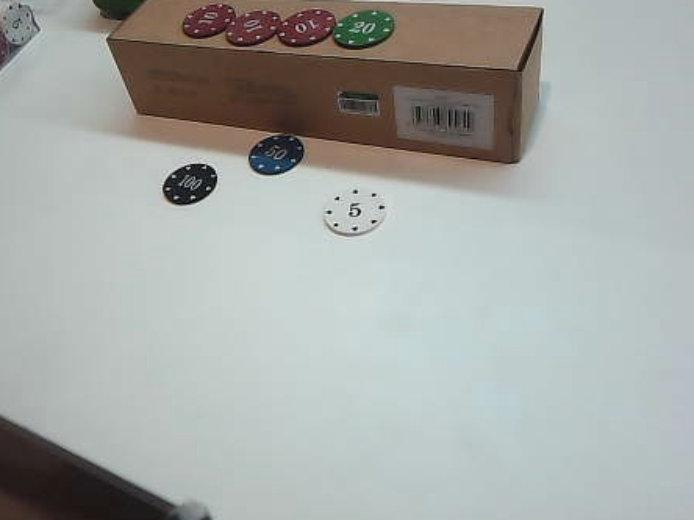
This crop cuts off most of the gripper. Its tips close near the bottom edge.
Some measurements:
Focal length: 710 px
**Question:** How far the fingers are from the white chip at pixel (x=357, y=211)?
(A) 0.183 m (B) 0.351 m
**Answer:** B

